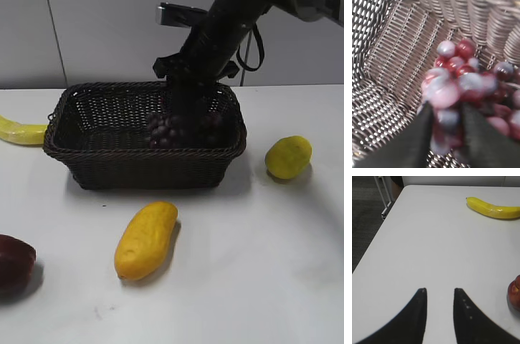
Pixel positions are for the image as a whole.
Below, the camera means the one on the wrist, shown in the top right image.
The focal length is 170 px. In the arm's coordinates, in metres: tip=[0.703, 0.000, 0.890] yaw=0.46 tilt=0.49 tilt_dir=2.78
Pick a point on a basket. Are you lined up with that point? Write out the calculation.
Basket: pixel (389, 53)
Going straight down, the gripper lands at: (448, 114)
Offset right in the image ≈ -0.144 m
Offset up in the image ≈ 0.054 m
Image right, in the arm's axes = (cos(yaw), sin(yaw)) = (cos(0.46), sin(0.46)) = (0.896, 0.444)
Image up, in the arm's axes = (-sin(yaw), cos(yaw)) = (-0.444, 0.896)
Move = offset right × image right + offset up × image up = -0.144 × (0.896, 0.444) + 0.054 × (-0.444, 0.896) = (-0.153, -0.016) m
Target = tip + move = (0.703, 0.000) + (-0.153, -0.016) = (0.550, -0.016) m
Length of the move = √((-0.153)² + (-0.016)²) = 0.154 m
Lined up (within 0.02 m)? 0.154 ≥ 0.02, so no
